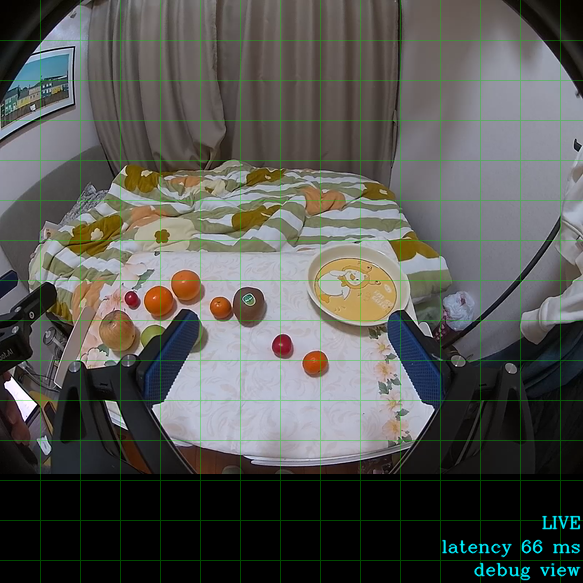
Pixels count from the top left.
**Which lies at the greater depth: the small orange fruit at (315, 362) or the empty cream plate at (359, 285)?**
Checking the small orange fruit at (315, 362) against the empty cream plate at (359, 285), the farther from the camera turns out to be the empty cream plate.

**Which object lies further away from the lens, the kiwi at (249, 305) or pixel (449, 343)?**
Between the kiwi at (249, 305) and pixel (449, 343), the object deeper in the scene is pixel (449, 343).

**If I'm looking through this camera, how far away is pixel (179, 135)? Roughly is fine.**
The camera sees pixel (179, 135) at a depth of 120 cm.

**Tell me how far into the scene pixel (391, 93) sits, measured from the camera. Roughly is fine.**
Along the camera's viewing axis, pixel (391, 93) is 105 cm out.

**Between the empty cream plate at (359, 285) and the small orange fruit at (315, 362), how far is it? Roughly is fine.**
From the small orange fruit at (315, 362) to the empty cream plate at (359, 285) it is 19 cm.

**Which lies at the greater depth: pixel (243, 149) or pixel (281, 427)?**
When pixel (243, 149) and pixel (281, 427) are compared by camera distance, the farther is pixel (243, 149).

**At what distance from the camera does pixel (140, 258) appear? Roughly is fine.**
Along the camera's viewing axis, pixel (140, 258) is 47 cm out.

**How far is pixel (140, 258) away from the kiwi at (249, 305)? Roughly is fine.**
The Euclidean distance from pixel (140, 258) to the kiwi at (249, 305) measures 35 cm.

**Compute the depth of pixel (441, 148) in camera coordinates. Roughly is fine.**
The z-distance from the camera to pixel (441, 148) is 78 cm.

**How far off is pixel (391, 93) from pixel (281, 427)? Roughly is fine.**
A straight line from pixel (281, 427) to pixel (391, 93) would be 160 cm long.

